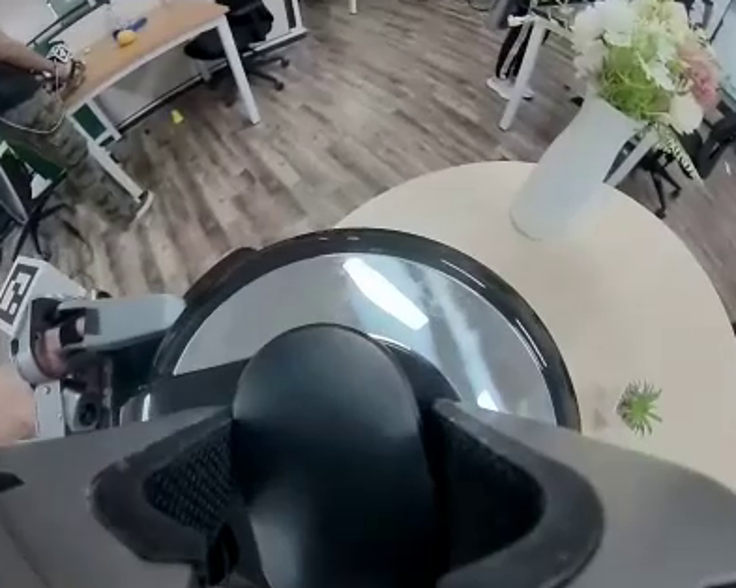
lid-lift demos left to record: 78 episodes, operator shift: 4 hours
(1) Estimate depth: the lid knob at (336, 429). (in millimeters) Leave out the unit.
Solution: 92
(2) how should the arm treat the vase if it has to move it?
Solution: Grip the body gently, keep it upright
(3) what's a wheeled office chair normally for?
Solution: Sitting at a desk
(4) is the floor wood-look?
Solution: Yes, wood-look planks
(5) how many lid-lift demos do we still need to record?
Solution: There are 78 episodes left to record.
